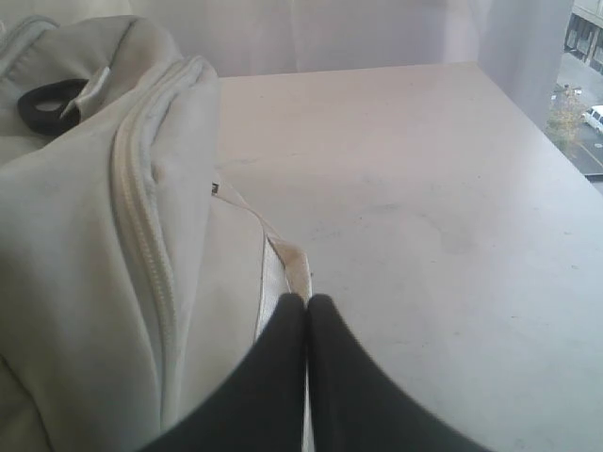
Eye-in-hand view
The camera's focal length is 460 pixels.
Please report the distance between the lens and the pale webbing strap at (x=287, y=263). ~32.5 cm
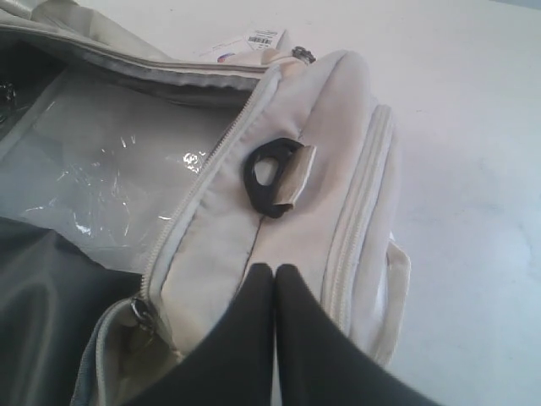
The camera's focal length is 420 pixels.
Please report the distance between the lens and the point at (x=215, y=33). ~56.3 cm
